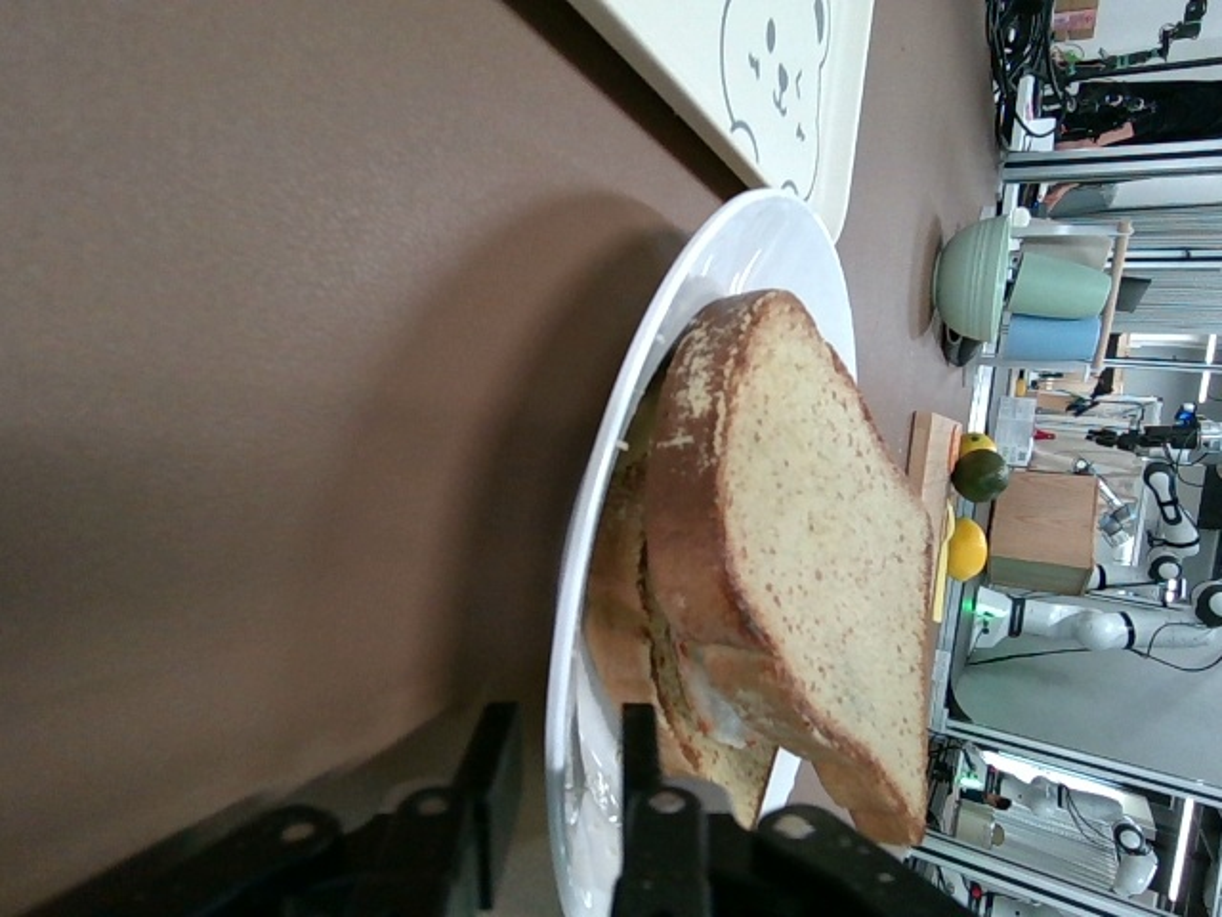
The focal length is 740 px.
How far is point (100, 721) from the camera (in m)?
0.09
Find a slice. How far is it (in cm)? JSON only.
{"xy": [787, 530], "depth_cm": 16.9}
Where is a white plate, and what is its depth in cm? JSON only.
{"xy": [766, 239], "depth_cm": 20.6}
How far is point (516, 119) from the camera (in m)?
0.15
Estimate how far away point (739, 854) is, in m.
0.11
